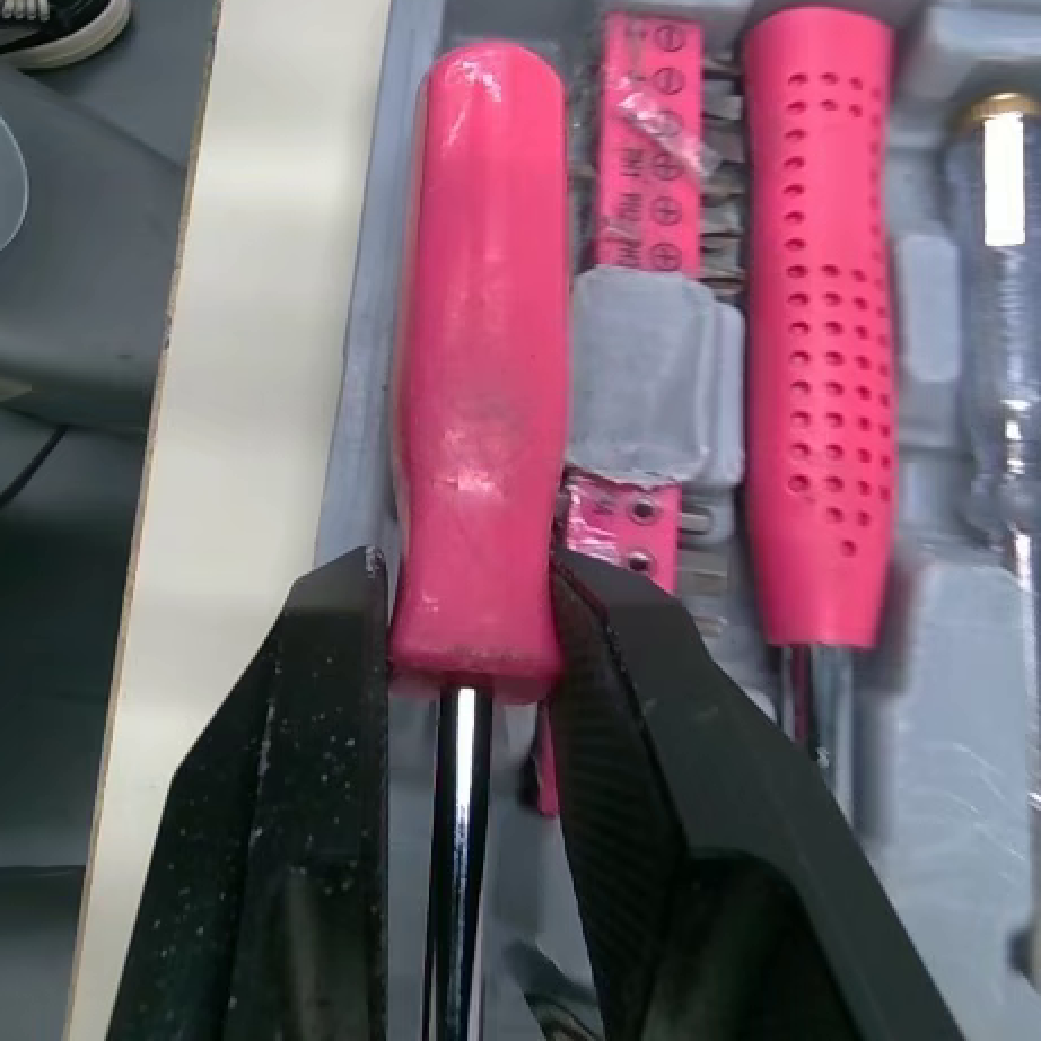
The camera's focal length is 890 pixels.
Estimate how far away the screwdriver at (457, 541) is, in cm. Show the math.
Physical size: about 1.5 cm
Endpoints: (402, 540), (549, 543)
Apparent size = sqrt((549 - 402)^2 + (543 - 540)^2) = 147 px
Depth = focal length * physical size / apparent size = 890 * 1.5 / 147 = 9.1 cm
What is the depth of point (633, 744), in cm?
6.5
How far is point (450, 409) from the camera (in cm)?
9.6
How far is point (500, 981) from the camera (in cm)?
11.3
